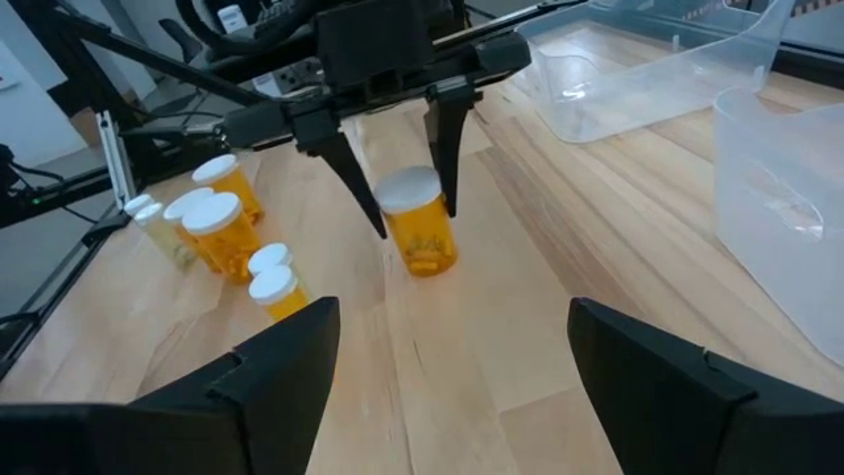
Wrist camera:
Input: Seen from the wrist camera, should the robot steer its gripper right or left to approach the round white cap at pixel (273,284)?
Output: Left
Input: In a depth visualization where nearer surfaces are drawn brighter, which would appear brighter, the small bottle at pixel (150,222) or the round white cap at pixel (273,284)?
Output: The round white cap
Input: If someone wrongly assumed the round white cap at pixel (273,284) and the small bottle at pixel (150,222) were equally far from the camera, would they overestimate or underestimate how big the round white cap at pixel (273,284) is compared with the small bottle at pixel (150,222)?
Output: Overestimate
